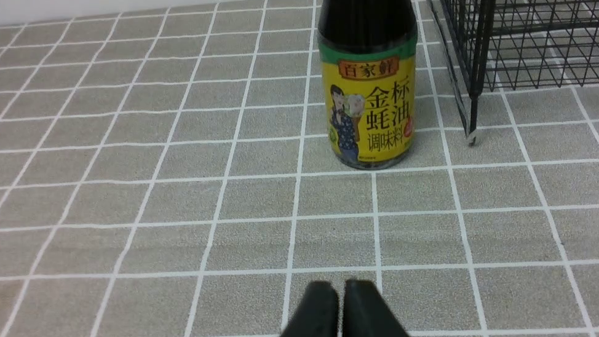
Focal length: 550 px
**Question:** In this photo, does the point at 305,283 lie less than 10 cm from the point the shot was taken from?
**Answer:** nope

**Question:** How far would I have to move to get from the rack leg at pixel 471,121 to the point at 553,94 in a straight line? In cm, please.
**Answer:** about 9.0 cm

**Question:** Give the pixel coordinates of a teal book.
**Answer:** not in view

